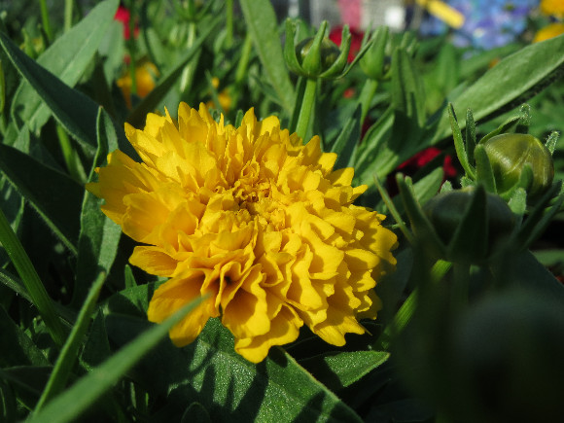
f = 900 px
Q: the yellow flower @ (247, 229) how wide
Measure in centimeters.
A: 5.5 centimeters.
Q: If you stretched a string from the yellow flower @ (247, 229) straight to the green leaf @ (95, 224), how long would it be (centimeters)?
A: 4.3 centimeters.
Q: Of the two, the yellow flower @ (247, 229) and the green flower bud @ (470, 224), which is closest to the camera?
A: The green flower bud.
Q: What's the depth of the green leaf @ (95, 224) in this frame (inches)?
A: 7.5 inches.
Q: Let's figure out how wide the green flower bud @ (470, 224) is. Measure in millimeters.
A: 14 millimeters.
